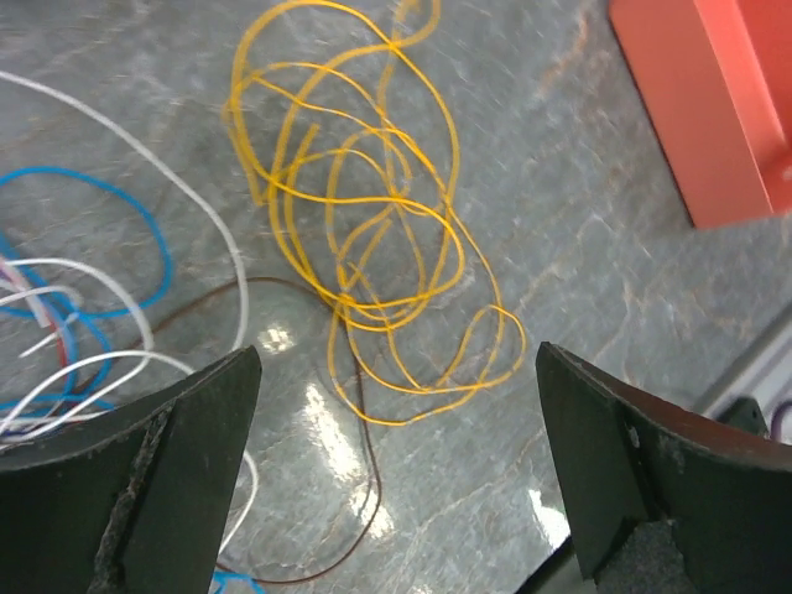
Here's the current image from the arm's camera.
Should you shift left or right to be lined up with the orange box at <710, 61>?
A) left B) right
B
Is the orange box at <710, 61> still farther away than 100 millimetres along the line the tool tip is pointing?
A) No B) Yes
B
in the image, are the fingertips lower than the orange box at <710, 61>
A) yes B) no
A
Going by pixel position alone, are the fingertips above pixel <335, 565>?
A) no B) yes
B
